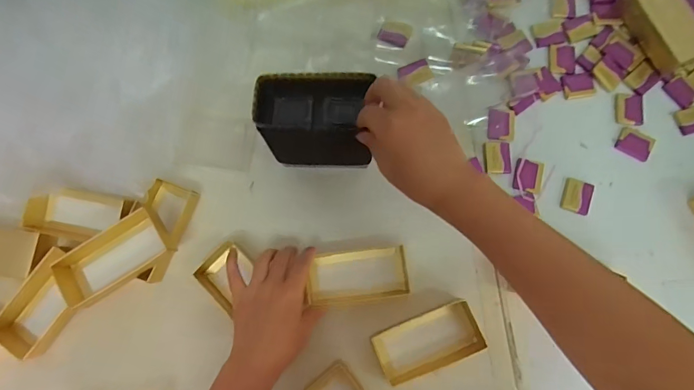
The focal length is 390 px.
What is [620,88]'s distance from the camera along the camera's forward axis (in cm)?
50.1

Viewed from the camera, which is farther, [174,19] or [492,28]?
[492,28]

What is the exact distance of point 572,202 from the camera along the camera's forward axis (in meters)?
0.475

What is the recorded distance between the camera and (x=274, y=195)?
48.4 centimetres

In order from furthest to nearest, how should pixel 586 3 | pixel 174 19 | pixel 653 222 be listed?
pixel 586 3
pixel 653 222
pixel 174 19

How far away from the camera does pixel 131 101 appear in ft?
1.388

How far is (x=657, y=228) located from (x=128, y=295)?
0.641m

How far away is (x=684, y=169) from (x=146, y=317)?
26.92 inches

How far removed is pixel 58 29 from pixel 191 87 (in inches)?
5.61

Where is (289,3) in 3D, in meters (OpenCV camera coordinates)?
(-0.078, -0.258, 0.526)

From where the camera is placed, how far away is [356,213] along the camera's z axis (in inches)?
18.43

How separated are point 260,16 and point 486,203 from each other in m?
0.393

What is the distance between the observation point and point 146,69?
1.379 ft

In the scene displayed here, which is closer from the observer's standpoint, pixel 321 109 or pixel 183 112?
pixel 321 109

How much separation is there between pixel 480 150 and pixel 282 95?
25.7cm

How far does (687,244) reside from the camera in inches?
18.29

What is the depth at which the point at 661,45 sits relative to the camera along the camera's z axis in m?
0.494

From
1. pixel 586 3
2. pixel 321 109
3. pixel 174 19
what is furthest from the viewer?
pixel 586 3

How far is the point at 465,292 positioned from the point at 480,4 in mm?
374

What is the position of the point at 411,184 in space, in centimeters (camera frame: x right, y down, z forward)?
(5.0, -0.8, 30.4)

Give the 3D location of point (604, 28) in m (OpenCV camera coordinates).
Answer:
(0.343, -0.222, 0.522)

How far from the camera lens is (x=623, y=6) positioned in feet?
1.700

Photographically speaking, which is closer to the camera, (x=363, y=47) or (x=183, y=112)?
(x=183, y=112)
